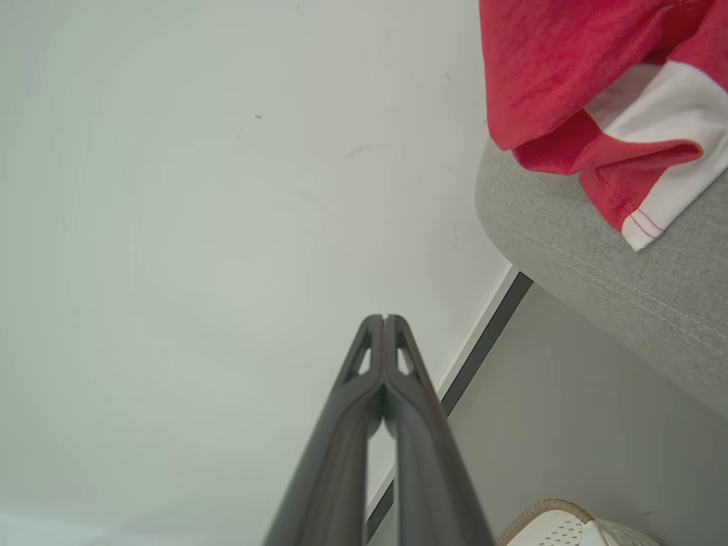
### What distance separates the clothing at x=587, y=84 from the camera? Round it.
Its depth is about 17 cm.

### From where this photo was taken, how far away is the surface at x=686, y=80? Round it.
Its depth is about 15 cm.

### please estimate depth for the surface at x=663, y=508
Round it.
About 39 cm from the camera.

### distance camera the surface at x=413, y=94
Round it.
The camera is 61 cm from the surface at x=413, y=94.

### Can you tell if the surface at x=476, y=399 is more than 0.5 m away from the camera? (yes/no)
yes

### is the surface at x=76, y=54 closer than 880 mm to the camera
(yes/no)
yes

